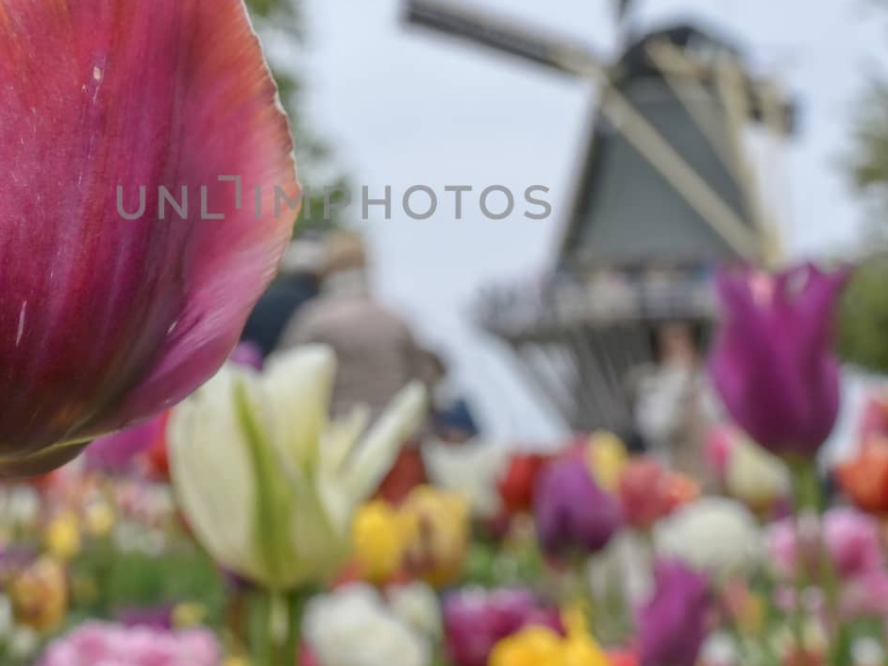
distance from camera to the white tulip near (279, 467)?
50.7 centimetres
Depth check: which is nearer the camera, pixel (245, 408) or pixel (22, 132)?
Pixel (22, 132)
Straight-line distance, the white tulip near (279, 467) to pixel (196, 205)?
12.7 centimetres
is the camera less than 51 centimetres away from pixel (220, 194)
Yes
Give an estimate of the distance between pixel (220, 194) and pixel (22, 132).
3.6 centimetres
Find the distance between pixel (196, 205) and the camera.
39.5 centimetres
